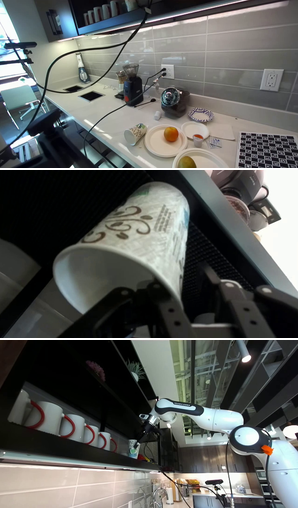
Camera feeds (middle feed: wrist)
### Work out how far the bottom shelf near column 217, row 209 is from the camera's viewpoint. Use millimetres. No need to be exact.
Roughly 216 mm.

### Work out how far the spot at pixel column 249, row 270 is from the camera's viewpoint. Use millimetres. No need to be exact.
Roughly 238 mm.

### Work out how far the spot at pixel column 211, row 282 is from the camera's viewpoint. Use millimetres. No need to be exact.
Roughly 137 mm.

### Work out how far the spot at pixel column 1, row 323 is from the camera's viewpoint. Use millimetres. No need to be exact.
Roughly 346 mm.

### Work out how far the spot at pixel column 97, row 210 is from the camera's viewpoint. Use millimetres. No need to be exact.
Roughly 252 mm.

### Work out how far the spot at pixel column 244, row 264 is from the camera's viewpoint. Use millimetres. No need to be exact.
Roughly 234 mm.

